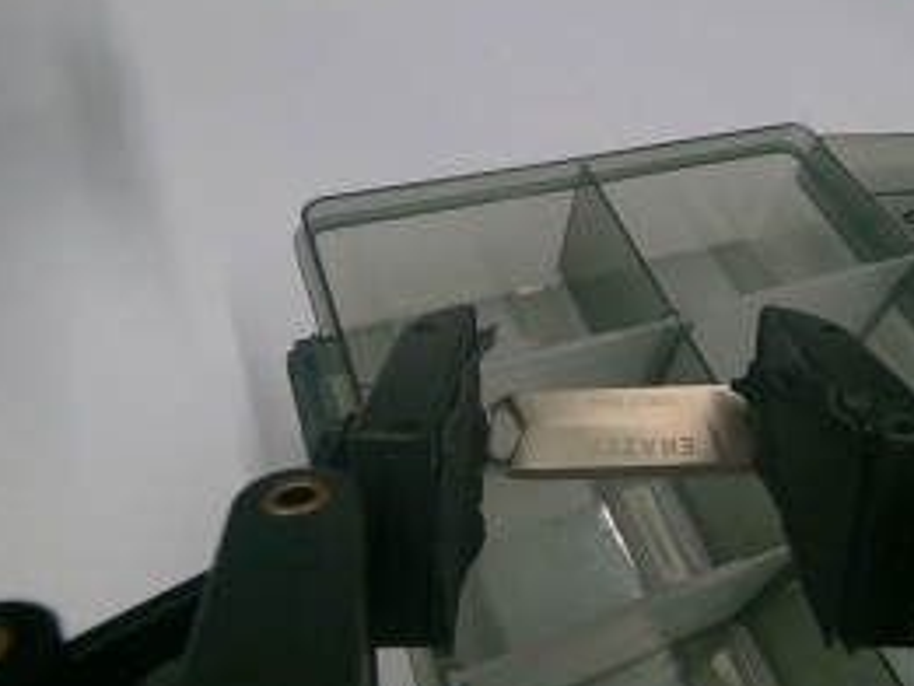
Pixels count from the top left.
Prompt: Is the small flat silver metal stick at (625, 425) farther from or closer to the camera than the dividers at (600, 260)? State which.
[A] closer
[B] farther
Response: A

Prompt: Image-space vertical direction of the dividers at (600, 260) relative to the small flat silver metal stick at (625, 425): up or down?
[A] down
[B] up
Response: B

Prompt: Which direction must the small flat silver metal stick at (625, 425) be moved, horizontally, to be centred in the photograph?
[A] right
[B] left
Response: B

